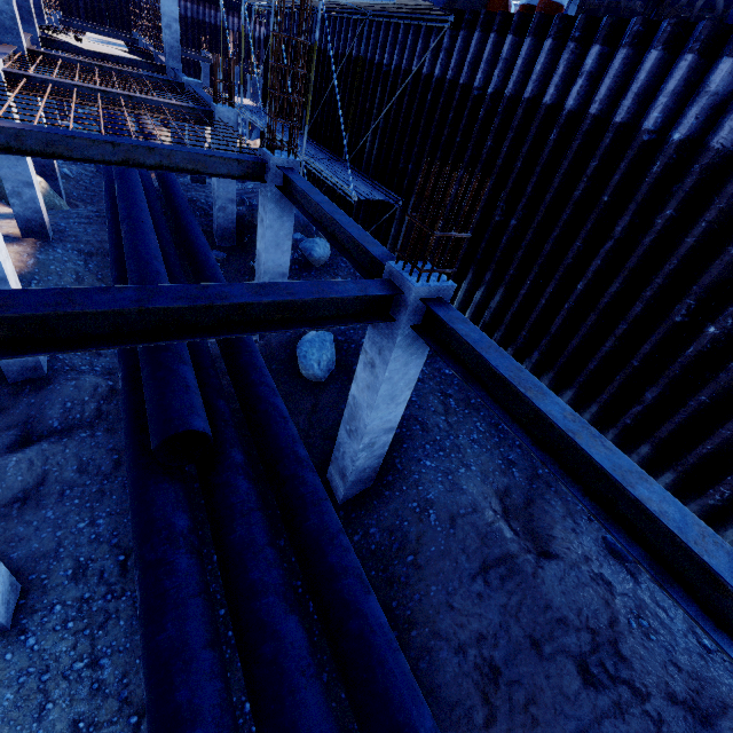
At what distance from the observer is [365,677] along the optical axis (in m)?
3.57

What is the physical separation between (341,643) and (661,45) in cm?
890

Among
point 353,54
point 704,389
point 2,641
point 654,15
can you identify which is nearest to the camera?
point 2,641

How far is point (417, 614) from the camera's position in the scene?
17.5 ft

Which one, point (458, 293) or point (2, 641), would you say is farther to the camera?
point (458, 293)

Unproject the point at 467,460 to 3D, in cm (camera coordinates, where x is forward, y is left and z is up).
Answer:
(682, -189, -176)

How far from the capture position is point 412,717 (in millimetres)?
3381

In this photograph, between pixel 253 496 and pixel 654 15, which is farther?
pixel 654 15

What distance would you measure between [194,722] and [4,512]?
498 centimetres

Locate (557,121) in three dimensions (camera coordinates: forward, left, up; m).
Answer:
(6.73, -3.50, 4.49)

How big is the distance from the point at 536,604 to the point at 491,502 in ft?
4.91

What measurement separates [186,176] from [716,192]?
62.9 feet

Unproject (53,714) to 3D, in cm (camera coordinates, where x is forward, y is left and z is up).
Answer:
(404, 346, -383)

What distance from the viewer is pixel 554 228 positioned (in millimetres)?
7004

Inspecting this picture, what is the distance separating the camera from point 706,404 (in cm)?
549

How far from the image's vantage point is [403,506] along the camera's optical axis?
6223 mm

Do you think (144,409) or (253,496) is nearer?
(253,496)

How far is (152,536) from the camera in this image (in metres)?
4.05

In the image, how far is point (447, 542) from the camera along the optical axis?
5.74 m

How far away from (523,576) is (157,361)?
6092mm

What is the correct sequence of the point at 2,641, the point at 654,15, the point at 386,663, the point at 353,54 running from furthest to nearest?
the point at 353,54 → the point at 654,15 → the point at 2,641 → the point at 386,663

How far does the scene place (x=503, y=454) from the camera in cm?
709

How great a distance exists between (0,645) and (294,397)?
532cm
